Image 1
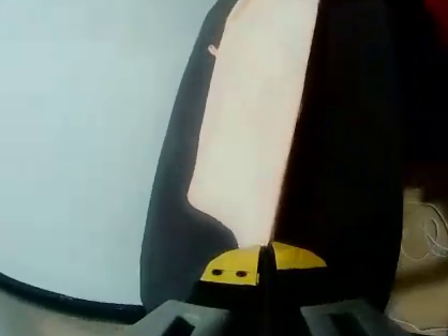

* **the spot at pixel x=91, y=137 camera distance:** 62 centimetres
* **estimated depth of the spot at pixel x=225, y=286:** 8 centimetres
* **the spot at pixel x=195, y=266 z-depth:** 38 centimetres
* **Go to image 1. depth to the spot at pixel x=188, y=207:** 45 centimetres
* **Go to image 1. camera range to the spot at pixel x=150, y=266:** 60 centimetres
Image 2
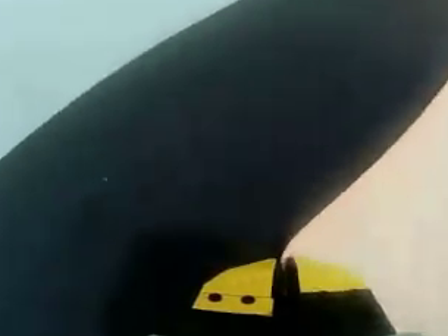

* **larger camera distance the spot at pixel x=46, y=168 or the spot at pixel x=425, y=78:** The spot at pixel x=46, y=168
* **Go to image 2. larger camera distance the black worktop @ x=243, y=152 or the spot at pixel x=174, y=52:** The spot at pixel x=174, y=52
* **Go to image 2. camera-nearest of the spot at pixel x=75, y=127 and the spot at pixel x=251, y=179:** The spot at pixel x=251, y=179
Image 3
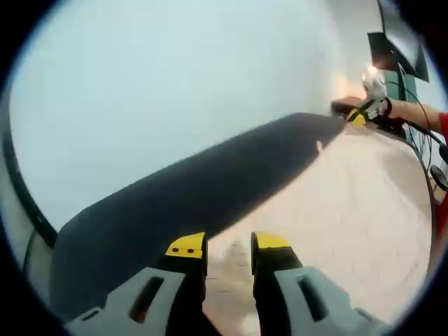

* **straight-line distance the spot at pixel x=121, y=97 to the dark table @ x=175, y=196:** 28 centimetres
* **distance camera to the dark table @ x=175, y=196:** 28 centimetres
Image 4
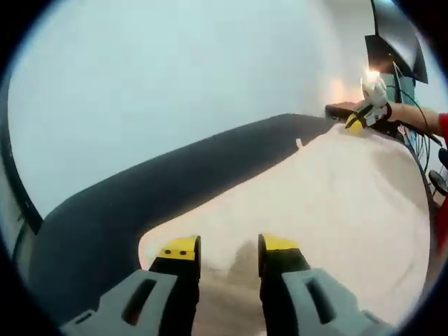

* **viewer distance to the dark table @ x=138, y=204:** 22 centimetres
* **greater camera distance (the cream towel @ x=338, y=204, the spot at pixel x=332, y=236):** The cream towel @ x=338, y=204
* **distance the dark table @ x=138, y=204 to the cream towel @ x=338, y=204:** 30 centimetres
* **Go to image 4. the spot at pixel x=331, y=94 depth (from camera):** 112 centimetres
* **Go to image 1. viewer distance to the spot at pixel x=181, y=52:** 77 centimetres
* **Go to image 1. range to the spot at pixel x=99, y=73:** 62 centimetres
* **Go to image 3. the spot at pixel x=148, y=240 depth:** 19 centimetres
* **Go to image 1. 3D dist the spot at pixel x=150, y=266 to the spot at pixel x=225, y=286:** 61 centimetres
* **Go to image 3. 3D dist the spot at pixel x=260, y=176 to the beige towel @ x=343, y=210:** 17 centimetres
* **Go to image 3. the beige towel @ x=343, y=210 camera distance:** 16 centimetres
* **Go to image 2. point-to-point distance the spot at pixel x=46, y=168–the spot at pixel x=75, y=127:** 6 centimetres
